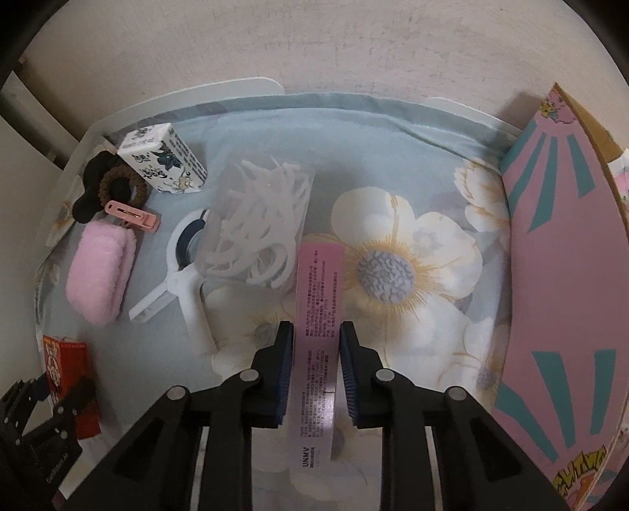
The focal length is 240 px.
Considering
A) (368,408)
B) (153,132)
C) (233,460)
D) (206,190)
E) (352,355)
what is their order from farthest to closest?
(206,190) → (153,132) → (352,355) → (368,408) → (233,460)

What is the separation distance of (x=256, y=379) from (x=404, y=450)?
4.9 cm

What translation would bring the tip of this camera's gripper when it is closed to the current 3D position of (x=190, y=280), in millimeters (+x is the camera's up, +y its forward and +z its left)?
(27, 12, 80)

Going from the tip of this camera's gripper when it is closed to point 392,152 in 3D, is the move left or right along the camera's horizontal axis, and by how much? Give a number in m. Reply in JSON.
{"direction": "right", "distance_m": 0.063}

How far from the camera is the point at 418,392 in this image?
0.063m

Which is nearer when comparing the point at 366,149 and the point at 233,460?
the point at 233,460

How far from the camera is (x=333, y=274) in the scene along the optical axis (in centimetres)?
11.4

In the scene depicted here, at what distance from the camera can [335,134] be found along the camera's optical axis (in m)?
0.178

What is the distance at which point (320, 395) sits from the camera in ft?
0.330

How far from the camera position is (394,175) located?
17.4cm

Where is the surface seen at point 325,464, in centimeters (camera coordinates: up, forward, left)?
(-11.5, 10.4, -0.7)

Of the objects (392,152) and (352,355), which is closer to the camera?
(352,355)

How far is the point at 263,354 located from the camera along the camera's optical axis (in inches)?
3.40

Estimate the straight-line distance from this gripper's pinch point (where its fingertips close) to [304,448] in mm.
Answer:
68

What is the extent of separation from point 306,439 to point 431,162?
0.217 metres

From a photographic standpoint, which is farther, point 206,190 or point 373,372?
point 206,190

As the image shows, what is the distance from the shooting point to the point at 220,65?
5.33 inches

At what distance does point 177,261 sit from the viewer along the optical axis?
0.473ft

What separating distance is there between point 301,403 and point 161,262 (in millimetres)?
146

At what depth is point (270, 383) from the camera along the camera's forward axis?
71 millimetres

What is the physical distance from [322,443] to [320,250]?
0.103 meters

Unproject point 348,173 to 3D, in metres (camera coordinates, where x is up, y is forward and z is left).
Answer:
(0.070, 0.175, -0.027)

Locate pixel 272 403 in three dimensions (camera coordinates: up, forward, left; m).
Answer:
(-0.041, 0.064, 0.012)

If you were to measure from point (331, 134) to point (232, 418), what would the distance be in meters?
0.197

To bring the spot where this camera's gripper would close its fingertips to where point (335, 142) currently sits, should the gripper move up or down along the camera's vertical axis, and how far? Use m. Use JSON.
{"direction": "up", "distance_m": 0.135}

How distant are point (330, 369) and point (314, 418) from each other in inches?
1.10

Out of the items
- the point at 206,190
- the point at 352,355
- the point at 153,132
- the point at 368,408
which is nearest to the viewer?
the point at 368,408
